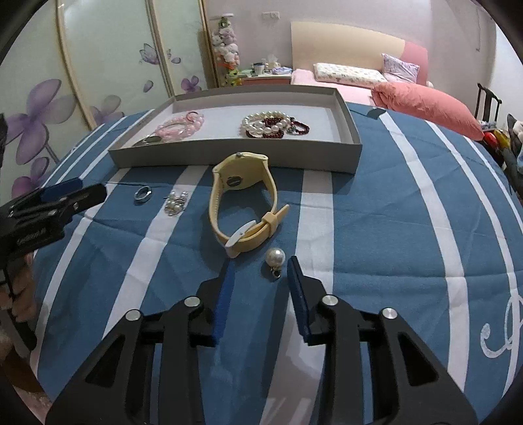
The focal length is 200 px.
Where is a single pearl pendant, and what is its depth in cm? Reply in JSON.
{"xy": [274, 258], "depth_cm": 12.8}
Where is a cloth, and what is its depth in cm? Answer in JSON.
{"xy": [376, 229], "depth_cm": 14.3}
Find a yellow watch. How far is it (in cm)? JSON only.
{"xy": [243, 202], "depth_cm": 17.4}
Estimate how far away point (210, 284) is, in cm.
9.1
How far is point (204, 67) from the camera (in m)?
1.641
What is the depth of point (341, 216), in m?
0.155
